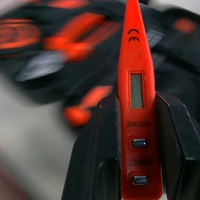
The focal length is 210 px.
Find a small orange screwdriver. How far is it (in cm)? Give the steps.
Position in the image: (135, 82)
Opposite edges: (118, 87), (154, 86)
Size in the image = √((154 - 118)² + (87 - 86)²) = 36 px
Real size ≈ 1.6 cm
Depth = focal length · real size / size in the image = 210 · 1.6 / 36 = 9.3 cm
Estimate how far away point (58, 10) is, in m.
0.27
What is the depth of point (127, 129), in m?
0.08
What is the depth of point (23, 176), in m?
0.16
